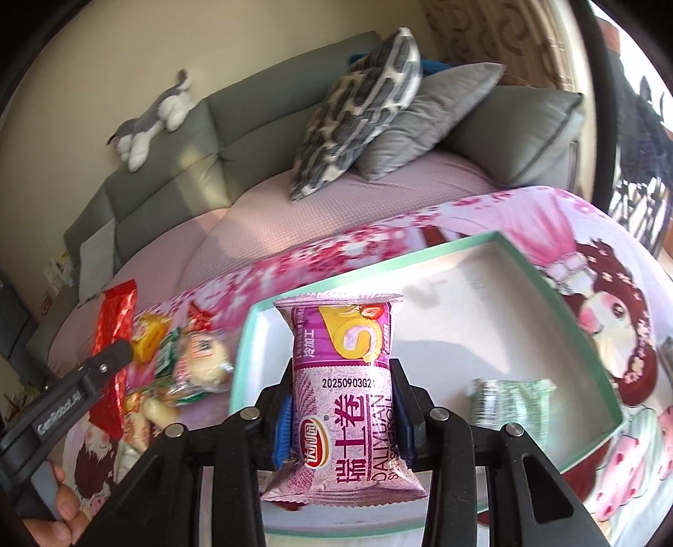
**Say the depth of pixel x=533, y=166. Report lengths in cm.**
32

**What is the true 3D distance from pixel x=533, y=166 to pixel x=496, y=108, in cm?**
15

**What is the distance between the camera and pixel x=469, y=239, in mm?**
246

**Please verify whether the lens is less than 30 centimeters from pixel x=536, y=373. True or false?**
True.

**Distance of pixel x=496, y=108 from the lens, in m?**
0.34

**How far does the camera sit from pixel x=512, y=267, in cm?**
22

